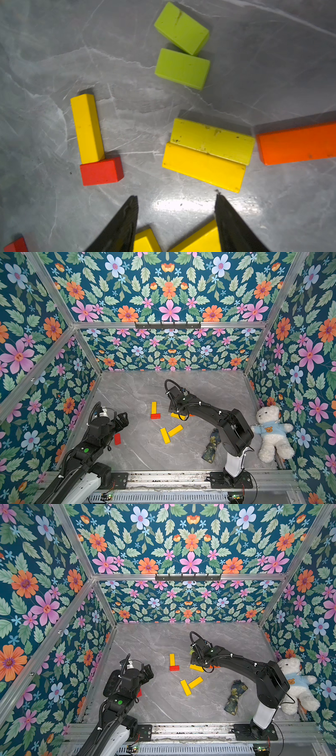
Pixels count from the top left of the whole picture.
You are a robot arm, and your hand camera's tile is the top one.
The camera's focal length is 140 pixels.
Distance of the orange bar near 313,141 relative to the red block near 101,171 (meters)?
roughly 0.245 m
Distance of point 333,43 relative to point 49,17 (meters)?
roughly 0.380 m
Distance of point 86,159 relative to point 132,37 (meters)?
roughly 0.173 m
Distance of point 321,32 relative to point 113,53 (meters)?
roughly 0.239 m
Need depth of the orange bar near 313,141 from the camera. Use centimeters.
I'd say 13.3 cm.
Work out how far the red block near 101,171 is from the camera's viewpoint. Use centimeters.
Depth: 19.9 cm.
